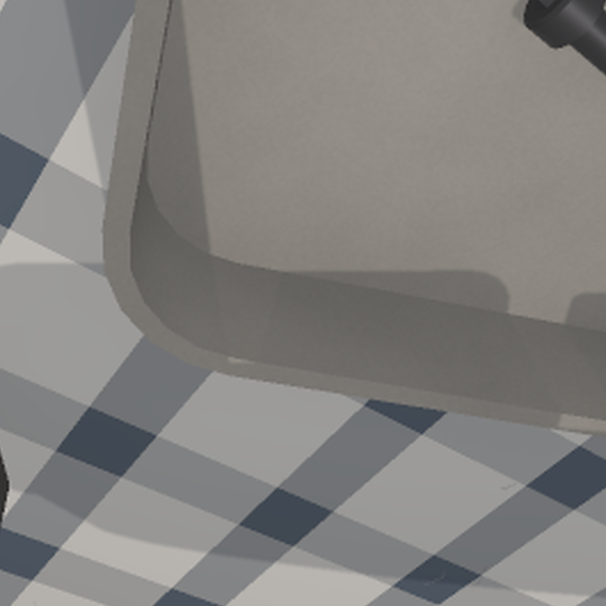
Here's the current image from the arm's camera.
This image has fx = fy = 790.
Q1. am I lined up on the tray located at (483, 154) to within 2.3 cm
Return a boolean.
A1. false

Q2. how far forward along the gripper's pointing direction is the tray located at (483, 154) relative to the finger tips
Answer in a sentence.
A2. The tray located at (483, 154) lies ahead of the gripper tips, along the gripper axis, by 24 mm.

